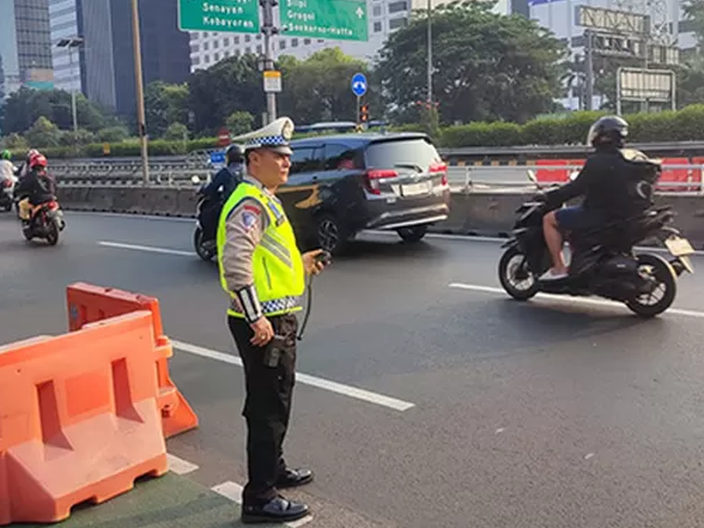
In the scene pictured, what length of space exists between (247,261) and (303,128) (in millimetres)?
41213

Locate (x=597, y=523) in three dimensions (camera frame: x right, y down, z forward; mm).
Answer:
(1071, 1128, 3693)

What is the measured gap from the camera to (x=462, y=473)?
4316 millimetres

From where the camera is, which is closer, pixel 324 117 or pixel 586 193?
pixel 586 193

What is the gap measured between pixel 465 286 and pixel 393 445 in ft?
15.4

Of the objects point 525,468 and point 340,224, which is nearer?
point 525,468

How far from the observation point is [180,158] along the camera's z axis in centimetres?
4725

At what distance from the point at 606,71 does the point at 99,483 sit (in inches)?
2677

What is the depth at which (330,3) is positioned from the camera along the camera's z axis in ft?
80.6

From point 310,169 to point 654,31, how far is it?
197ft

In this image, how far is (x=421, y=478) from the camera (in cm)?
428

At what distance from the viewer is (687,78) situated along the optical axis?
56871 mm

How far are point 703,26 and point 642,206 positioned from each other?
238 ft

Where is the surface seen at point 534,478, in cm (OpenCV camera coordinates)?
(91, 107, 421)

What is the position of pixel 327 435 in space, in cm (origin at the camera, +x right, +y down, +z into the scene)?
(-15, 101, 496)

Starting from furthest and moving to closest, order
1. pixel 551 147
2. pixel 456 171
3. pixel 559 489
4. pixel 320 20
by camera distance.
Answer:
pixel 551 147 > pixel 320 20 > pixel 456 171 > pixel 559 489

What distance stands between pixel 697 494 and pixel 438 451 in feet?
4.35

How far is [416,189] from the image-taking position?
11753 millimetres

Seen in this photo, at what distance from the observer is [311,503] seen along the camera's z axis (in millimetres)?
4066

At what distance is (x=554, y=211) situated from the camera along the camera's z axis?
783cm

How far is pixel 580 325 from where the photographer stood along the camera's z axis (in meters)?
7.24

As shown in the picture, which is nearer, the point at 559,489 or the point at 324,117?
the point at 559,489

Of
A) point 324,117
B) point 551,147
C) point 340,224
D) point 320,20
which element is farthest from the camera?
point 324,117
